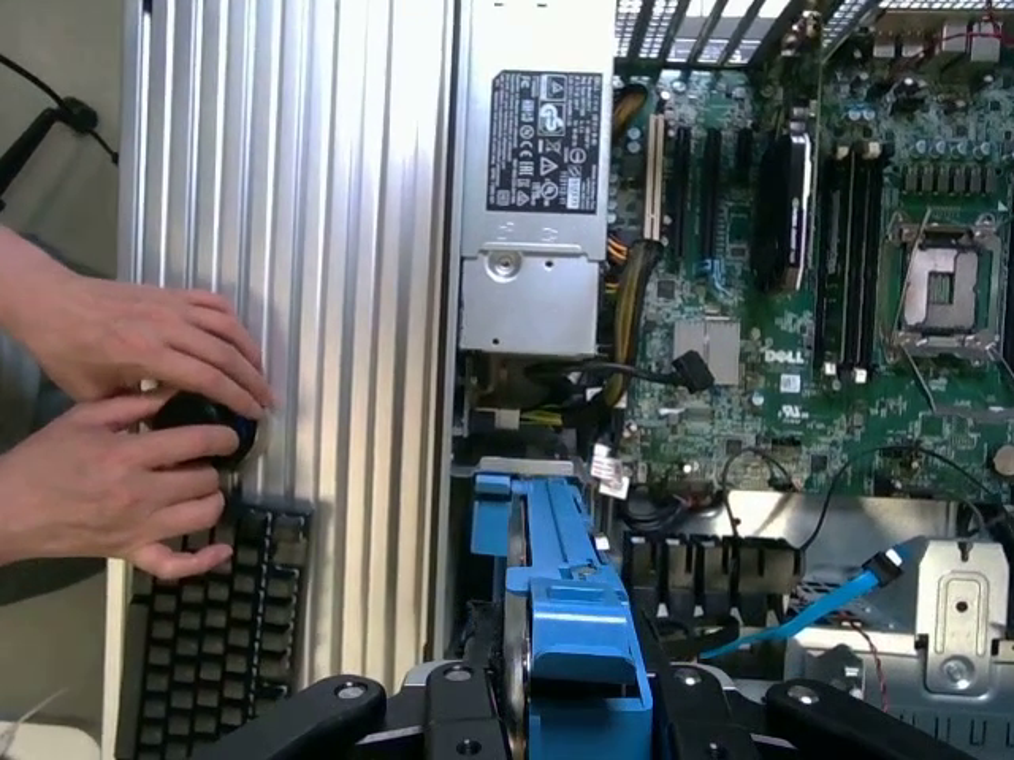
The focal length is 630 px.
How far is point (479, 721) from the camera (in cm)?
8.6
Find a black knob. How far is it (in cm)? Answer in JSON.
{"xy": [184, 410], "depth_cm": 41.1}
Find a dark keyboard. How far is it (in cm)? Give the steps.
Location: (209, 661)
Opposite edges: (127, 627), (295, 643)
Size in the image = sqrt((295 - 127)**2 + (643 - 627)**2) = 169 px
True size ~ 12.2 cm
Distance = focal length * true size / size in the image = 630 * 12.2 / 169 = 45.5 cm
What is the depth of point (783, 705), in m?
0.092
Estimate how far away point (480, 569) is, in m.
0.337
